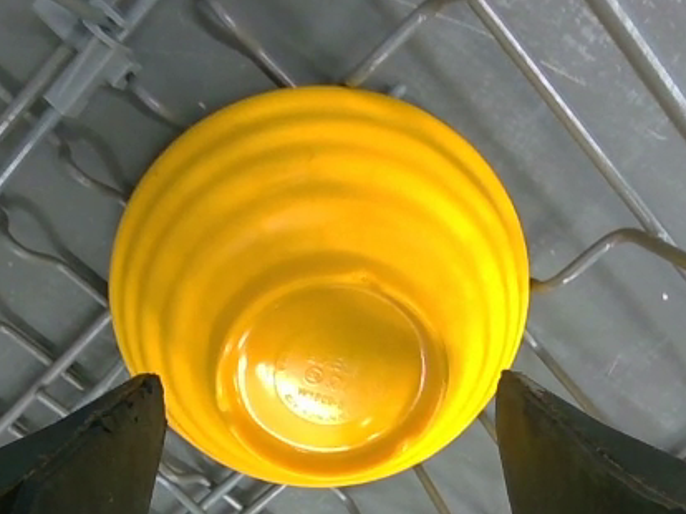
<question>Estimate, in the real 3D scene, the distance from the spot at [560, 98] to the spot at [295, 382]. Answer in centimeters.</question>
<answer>11.5</answer>
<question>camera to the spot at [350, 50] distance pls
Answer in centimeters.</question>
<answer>18.6</answer>
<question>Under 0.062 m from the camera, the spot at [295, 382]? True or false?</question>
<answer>false</answer>
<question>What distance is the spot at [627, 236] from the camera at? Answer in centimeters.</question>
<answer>18.4</answer>
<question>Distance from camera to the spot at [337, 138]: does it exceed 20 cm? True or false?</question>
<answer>false</answer>
